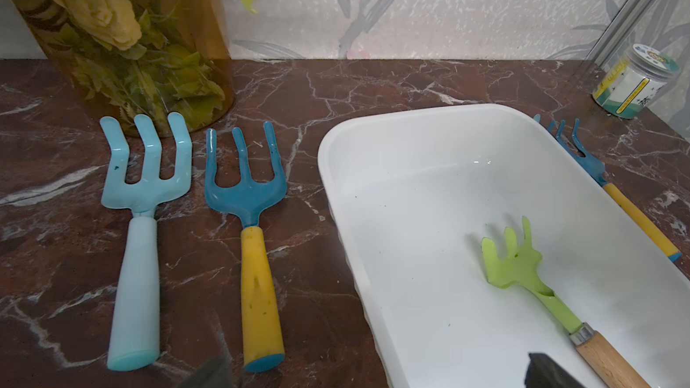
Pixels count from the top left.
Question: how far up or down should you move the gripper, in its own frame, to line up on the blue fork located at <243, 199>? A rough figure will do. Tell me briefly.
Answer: Move the gripper 3 cm down.

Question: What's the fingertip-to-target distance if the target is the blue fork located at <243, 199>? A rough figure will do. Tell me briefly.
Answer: Something like 22 cm.

